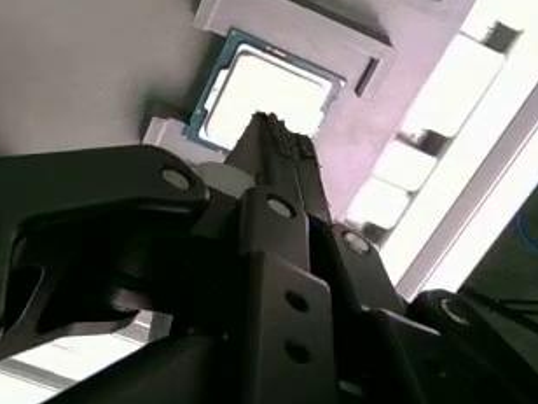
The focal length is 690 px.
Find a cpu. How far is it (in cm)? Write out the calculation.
Pixel: (266, 93)
Opposite edges: (206, 80), (315, 132)
Size in the image = sqrt((315 - 206)**2 + (132 - 80)**2) = 121 px
Real size ~ 3.6 cm
Depth = focal length * real size / size in the image = 690 * 3.6 / 121 = 20.5 cm
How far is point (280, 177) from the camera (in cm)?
14.2
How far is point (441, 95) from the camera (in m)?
0.22
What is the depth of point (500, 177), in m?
0.24
